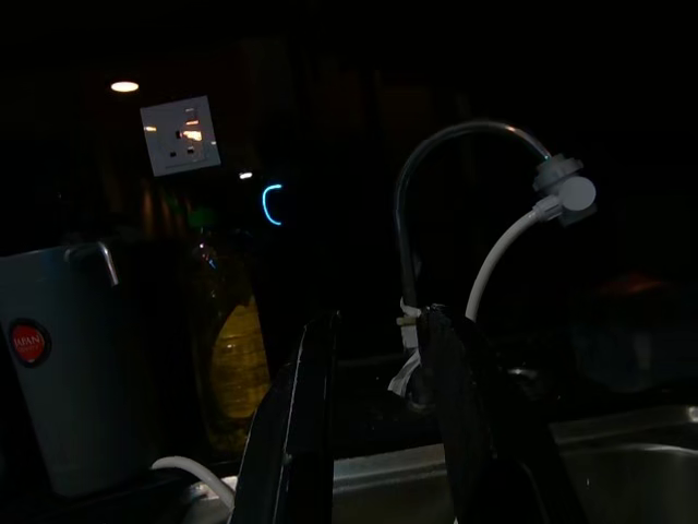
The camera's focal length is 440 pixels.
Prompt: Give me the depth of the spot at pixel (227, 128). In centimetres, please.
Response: 50 cm

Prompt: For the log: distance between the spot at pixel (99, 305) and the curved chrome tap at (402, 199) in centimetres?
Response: 31 cm

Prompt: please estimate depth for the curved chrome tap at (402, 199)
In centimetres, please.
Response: 44 cm

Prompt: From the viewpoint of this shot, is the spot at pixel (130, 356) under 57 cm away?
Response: Yes

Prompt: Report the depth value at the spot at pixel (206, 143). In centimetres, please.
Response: 50 cm

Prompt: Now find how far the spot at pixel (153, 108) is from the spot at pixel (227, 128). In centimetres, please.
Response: 8 cm

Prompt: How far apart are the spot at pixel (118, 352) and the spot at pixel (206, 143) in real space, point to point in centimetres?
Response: 24 cm

